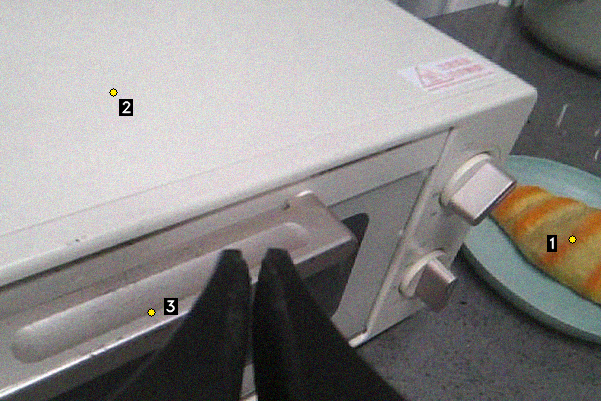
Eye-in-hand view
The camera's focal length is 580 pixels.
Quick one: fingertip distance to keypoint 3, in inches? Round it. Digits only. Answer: 3
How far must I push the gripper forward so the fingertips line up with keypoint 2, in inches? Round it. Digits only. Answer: 5
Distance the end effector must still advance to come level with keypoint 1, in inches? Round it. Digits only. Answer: 11
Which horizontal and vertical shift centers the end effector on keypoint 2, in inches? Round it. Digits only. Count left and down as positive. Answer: 2, 0
